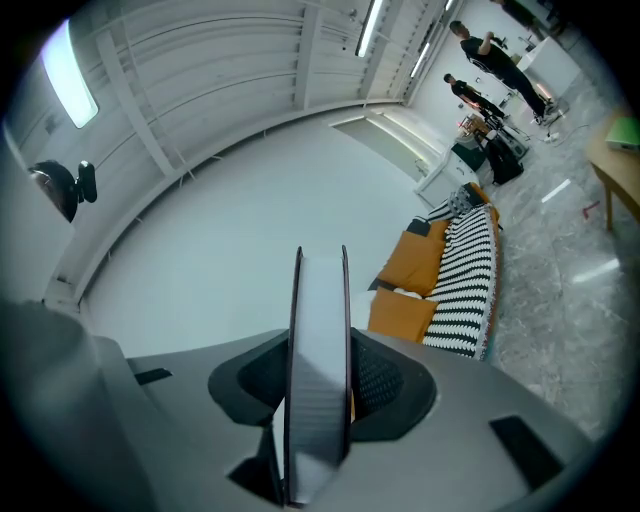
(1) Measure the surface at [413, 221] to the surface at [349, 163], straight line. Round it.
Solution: approximately 1.0 metres
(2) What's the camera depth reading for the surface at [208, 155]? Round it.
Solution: approximately 1.2 metres
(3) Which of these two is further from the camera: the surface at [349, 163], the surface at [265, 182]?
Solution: the surface at [349, 163]
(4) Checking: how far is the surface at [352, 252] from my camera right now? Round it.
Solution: approximately 1.2 metres
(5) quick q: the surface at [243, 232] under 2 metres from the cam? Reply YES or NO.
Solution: YES
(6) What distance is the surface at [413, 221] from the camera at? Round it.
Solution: approximately 1.4 metres
